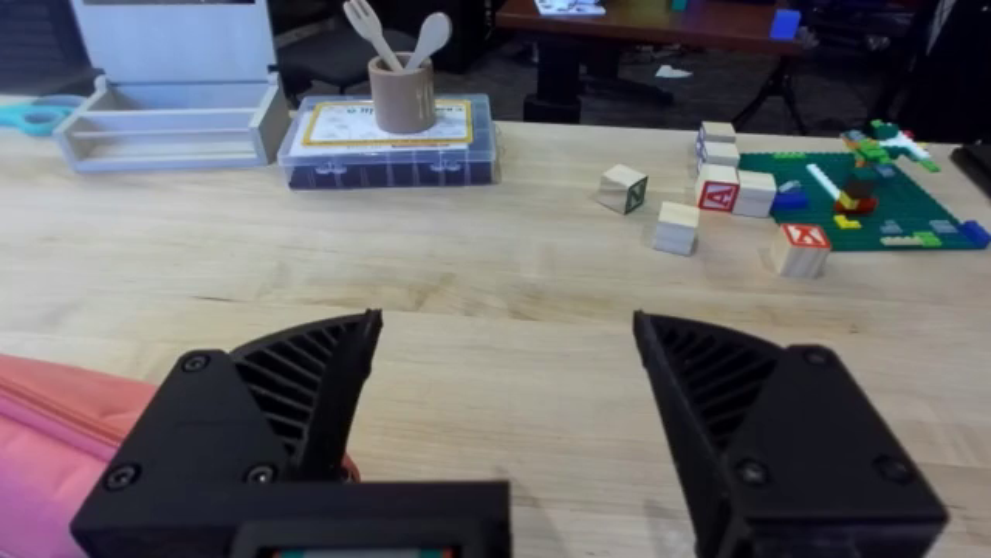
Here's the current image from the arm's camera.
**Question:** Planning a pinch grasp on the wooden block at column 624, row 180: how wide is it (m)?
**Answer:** Just about 0.040 m.

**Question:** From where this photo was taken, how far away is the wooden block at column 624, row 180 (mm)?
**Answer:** The wooden block at column 624, row 180 sits about 495 mm away.

